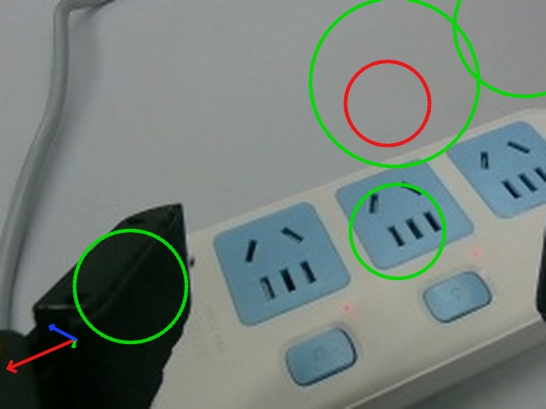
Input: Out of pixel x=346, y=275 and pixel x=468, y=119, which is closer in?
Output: Pixel x=346, y=275
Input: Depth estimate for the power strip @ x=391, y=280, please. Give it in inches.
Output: About 6 inches
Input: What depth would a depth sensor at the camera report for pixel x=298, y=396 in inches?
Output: About 5 inches
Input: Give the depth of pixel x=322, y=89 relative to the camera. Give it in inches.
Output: About 10 inches
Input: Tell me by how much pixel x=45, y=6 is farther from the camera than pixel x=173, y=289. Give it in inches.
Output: About 9 inches
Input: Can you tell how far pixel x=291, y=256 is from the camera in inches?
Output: About 6 inches
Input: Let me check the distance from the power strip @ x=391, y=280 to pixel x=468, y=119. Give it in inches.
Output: About 4 inches
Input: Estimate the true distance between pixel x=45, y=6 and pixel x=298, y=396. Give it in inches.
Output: About 12 inches
